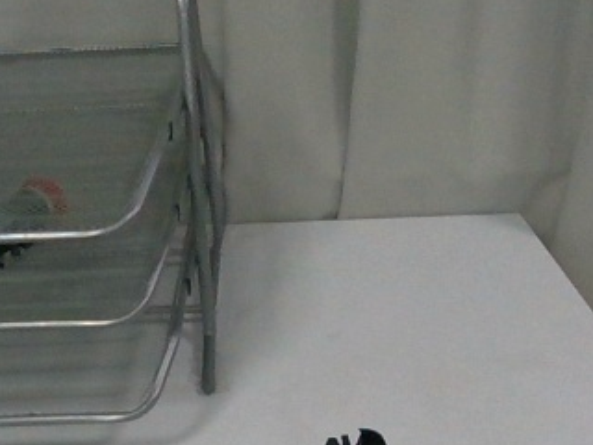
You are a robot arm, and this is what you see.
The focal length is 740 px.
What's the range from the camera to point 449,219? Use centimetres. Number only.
75.0

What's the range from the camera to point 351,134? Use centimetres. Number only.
69.8

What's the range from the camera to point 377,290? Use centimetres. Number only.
63.2

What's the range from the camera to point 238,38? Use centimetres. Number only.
64.8

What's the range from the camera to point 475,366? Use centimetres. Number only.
54.0

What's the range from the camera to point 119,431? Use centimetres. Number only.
47.1

